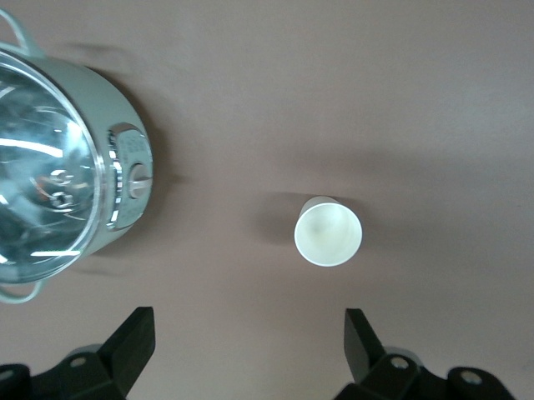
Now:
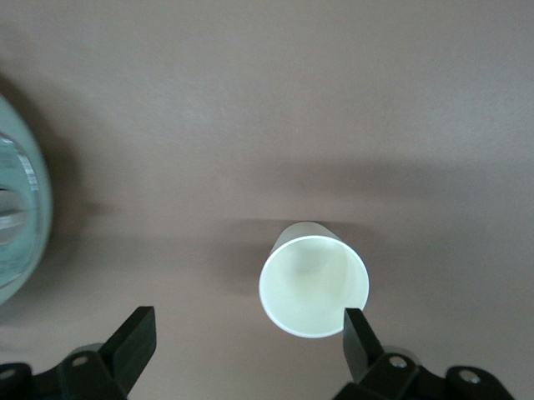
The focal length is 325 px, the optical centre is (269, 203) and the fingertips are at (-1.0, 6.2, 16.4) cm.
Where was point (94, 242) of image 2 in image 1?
[175, 202]
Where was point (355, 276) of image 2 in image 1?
[354, 232]
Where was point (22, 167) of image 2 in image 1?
[147, 150]
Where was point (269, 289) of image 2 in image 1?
[299, 239]
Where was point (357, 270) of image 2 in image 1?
[355, 229]
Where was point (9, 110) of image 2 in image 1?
[133, 110]
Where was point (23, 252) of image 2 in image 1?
[142, 204]
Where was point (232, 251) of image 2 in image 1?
[271, 214]
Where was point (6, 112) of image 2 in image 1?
[135, 113]
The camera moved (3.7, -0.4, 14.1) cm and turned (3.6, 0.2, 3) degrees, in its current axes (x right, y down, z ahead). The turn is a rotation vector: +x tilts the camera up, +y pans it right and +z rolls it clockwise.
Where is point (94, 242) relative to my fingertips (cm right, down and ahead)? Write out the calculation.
In image 1: (175, 202)
Lens distortion: small
With the camera's turn undone = (175, 202) rotated by (-3.6, -0.2, -3) degrees = (174, 227)
Parallax in x = 174 - 94 = 80 px
Pixels from centre = 174 - 269 = -95 px
Depth = (focal length * move right - pixels from centre * move ahead) / parallax = (325 * 3.7 - (-95) * 14.1) / 80 = (1202.5 - (-1339.5)) / 80 = 2542 / 80 = 31.8 cm
Right of the camera ≈ -17.3 cm
Down from the camera ≈ 3.9 cm
From the fingertips = (right, down, depth) - fingertips = (-17.3, 3.9, 31.8) - (-1.0, 6.2, 16.4) = (-16.3, -2.3, 15.4) cm
Between the fingers? no
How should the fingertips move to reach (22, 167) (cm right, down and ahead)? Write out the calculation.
In image 1: (147, 150)
Lens distortion: small
With the camera's turn undone = (147, 150) rotated by (-3.6, -0.2, -3) degrees = (145, 177)
Parallax in x = 145 - 22 = 123 px
Pixels from centre = 145 - 269 = -124 px
Depth = (focal length * move right - pixels from centre * move ahead) / parallax = (325 * 3.7 - (-124) * 14.1) / 123 = (1202.5 - (-1748.4)) / 123 = 2950.9 / 123 = 24.0 cm
Right of the camera ≈ -18.5 cm
Down from the camera ≈ -2.7 cm
From the fingertips = (right, down, depth) - fingertips = (-18.5, -2.7, 24.0) - (-1.0, 6.2, 16.4) = (-17.5, -8.9, 7.6) cm
Between the fingers? no
